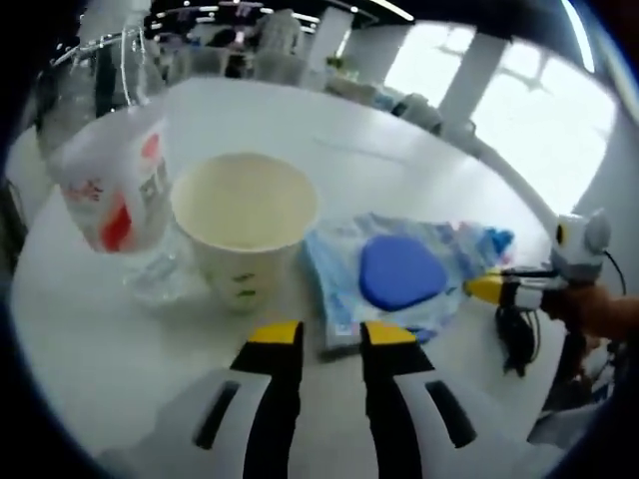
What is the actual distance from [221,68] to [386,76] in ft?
11.040

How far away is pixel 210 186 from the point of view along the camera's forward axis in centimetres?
10.0

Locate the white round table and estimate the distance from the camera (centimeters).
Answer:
(419,151), 58.1 centimeters

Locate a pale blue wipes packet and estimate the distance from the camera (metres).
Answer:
[399, 269], 0.184 metres

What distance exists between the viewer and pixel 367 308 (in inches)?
5.94

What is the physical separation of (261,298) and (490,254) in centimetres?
31.4

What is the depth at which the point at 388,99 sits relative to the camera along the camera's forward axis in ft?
7.713

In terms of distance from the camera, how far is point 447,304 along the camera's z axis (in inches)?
7.13

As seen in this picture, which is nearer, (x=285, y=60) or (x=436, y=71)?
(x=285, y=60)

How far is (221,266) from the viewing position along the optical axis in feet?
0.264

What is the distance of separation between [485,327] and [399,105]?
2599 mm

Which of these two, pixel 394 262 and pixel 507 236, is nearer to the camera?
pixel 394 262

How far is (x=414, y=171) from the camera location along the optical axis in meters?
0.424

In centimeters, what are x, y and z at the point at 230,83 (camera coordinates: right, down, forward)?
(-34.8, -53.9, 55.0)

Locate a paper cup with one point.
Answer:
[245,214]

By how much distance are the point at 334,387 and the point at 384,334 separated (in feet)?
0.191

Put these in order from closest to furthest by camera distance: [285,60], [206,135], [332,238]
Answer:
[332,238]
[206,135]
[285,60]

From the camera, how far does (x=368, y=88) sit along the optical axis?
243.9cm

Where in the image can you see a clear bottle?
(110, 190)

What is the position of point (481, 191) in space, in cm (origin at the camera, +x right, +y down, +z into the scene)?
(54.9, -15.7, 60.1)

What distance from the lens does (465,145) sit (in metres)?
1.400
